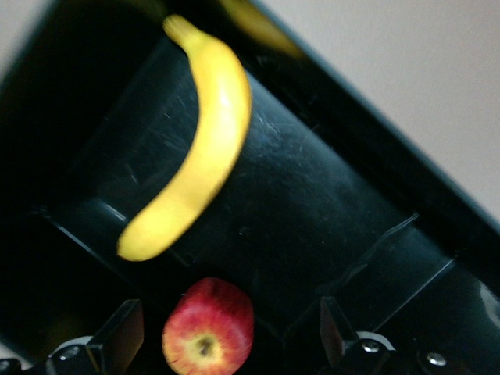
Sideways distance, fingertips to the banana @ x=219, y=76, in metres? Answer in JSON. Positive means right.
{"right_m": -0.012}
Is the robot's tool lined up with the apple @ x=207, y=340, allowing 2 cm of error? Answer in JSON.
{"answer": false}
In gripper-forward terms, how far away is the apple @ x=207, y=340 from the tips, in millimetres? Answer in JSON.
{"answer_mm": 54}
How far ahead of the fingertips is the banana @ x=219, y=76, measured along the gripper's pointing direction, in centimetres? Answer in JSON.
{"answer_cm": 5.4}
